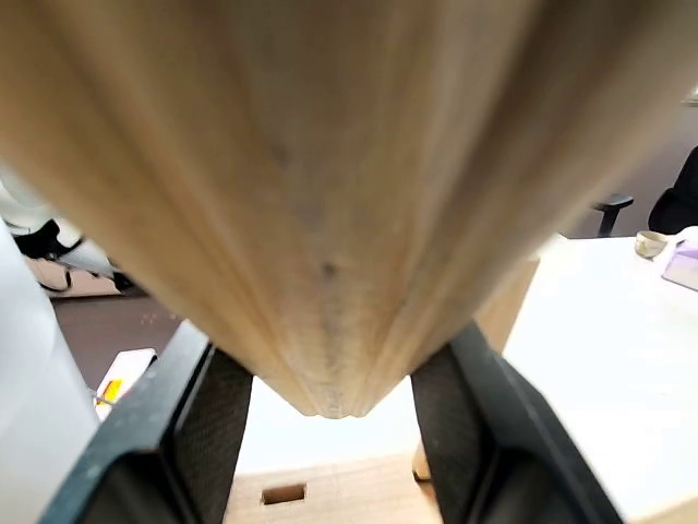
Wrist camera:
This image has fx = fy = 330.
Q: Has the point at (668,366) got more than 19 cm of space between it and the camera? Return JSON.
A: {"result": true}
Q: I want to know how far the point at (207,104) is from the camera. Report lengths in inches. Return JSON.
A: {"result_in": 1.4}
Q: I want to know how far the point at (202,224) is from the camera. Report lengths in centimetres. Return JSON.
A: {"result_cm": 4.5}
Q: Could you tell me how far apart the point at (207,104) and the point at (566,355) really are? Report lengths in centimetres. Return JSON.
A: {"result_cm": 54.1}
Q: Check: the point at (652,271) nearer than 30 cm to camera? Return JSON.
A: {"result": false}
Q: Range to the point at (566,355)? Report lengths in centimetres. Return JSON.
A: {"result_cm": 45.4}
